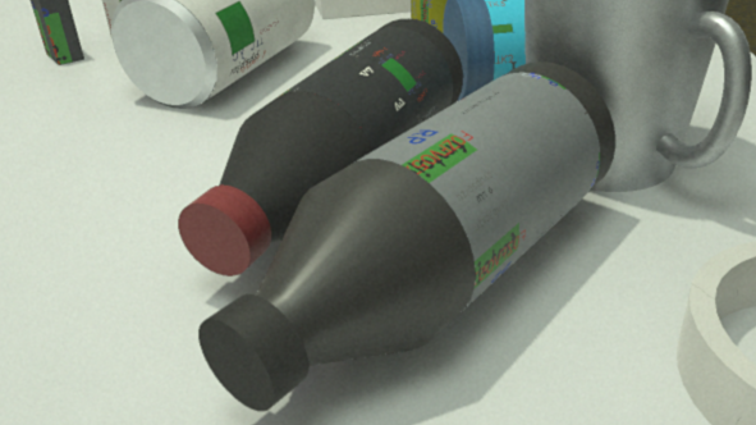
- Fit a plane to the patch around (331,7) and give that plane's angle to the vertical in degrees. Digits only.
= 0
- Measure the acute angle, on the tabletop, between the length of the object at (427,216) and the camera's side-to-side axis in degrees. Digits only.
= 50
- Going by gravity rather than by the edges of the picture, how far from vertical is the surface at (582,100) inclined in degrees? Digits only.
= 51
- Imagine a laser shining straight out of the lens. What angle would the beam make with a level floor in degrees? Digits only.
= 32
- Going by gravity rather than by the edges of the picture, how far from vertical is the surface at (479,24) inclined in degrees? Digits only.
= 44
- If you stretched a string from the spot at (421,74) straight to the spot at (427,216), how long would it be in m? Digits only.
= 0.137
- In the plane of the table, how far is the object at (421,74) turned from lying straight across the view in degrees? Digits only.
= 63
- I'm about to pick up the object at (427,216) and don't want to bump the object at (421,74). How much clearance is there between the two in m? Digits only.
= 0.010
